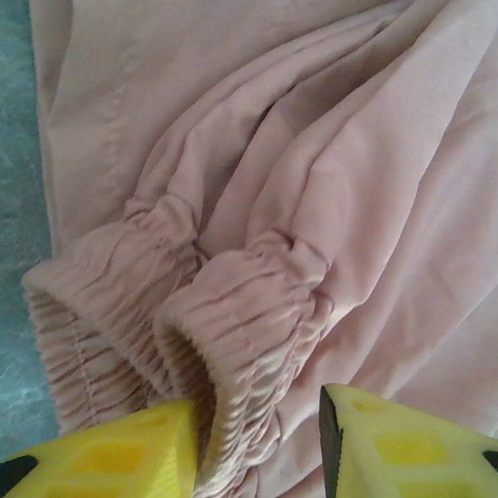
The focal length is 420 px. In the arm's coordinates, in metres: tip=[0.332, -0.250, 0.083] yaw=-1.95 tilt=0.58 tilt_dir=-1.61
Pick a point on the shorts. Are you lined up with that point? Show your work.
Shorts: at (374, 211)
Spot straight below the gripper: (258, 407)
Gap right in the picture ≈ 0.049 m
Gap up in the picture ≈ 0.038 m
Picture right, in the arm's axes = (cos(yaw), sin(yaw)) = (cos(-1.95), sin(-1.95)) = (-0.370, -0.929)
Picture up, in the arm's axes = (-sin(yaw), cos(yaw)) = (0.929, -0.370)
Move = gap right · picture right + gap up · picture up = 0.049 · (-0.370, -0.929) + 0.038 · (0.929, -0.370) = (0.017, -0.060) m
Target = tip + move = (0.332, -0.250) + (0.017, -0.060) = (0.349, -0.310) m
Distance to move = √(0.017² + (-0.060)²) = 0.062 m
Lined up (within 0.02 m)? 0.062 ≥ 0.02, so no
